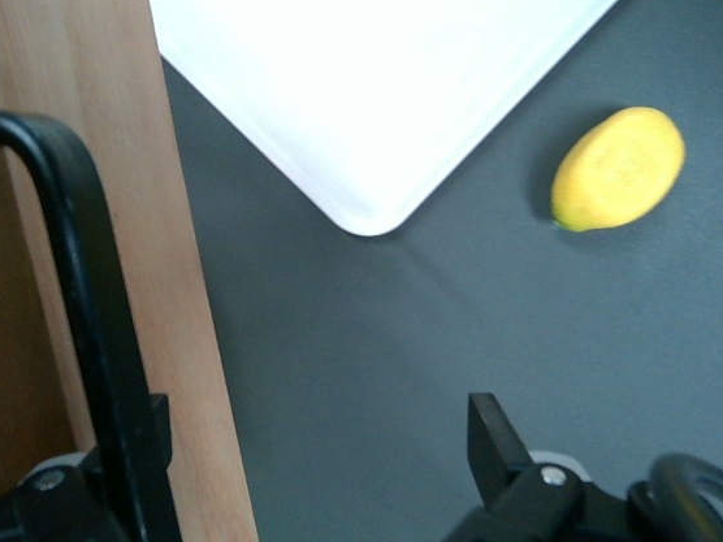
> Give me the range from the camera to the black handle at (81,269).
Roughly 9.9 cm.
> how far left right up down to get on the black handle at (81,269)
Left by 4.3 cm; up by 5.2 cm.
